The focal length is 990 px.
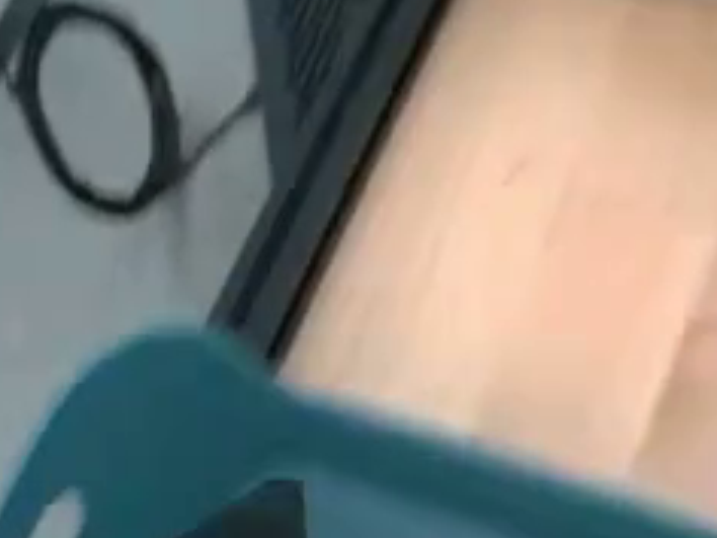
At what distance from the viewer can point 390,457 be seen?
247 millimetres

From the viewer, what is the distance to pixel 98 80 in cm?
147.1

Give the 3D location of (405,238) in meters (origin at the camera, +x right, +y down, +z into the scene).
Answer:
(0.015, -0.009, 0.311)

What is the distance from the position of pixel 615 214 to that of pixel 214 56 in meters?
1.263

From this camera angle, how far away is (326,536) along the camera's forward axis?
27.5 cm

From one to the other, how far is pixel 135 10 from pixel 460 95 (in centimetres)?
135.1

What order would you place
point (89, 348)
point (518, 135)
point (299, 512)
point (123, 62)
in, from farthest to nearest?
point (123, 62) → point (89, 348) → point (518, 135) → point (299, 512)

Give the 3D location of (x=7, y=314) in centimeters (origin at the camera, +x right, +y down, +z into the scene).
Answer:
(-47.8, 6.6, 139.9)

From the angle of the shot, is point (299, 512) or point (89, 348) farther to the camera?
point (89, 348)

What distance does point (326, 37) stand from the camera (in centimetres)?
33.9

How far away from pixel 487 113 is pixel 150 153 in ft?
3.608

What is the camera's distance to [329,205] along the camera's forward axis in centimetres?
31.0

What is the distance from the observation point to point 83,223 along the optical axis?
1.425m

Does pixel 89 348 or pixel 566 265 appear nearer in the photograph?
pixel 566 265

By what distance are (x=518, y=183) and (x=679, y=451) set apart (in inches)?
3.85

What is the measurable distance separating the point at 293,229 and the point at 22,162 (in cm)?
130.5

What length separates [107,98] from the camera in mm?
1454

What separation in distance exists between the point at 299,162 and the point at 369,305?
5.0cm

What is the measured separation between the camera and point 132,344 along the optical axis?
8.98 inches

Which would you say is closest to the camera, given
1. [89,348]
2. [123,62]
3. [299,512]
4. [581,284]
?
[299,512]

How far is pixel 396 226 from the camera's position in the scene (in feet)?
1.029

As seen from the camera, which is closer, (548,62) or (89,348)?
(548,62)

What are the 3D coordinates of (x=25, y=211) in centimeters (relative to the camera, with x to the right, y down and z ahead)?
(-47.2, -7.9, 147.0)
